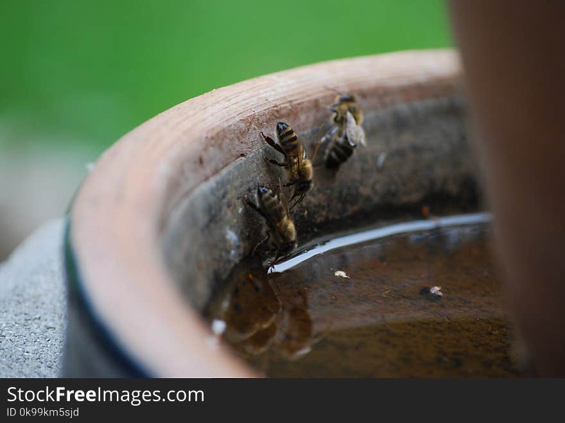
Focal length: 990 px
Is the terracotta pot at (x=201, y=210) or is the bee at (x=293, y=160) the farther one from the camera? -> The bee.
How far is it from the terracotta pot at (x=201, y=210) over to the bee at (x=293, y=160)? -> Approx. 0.029 m.
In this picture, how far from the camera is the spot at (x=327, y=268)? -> Approx. 0.175 m.
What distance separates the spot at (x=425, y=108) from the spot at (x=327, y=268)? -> Approx. 0.051 m.
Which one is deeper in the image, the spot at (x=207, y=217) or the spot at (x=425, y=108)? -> The spot at (x=425, y=108).
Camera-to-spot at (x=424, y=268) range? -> Approx. 0.182 m.
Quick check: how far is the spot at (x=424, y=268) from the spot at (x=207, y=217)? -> Approx. 0.051 m.
